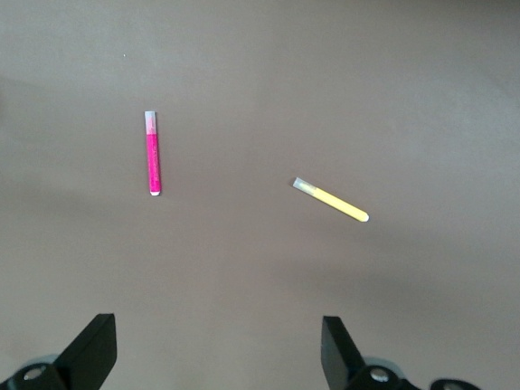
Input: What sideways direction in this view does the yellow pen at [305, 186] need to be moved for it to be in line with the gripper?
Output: left
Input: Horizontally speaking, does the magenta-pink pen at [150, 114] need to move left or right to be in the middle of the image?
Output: right
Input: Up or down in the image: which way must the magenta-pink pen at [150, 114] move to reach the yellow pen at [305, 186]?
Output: down
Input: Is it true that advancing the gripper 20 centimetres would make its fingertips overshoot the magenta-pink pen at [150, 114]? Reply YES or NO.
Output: NO
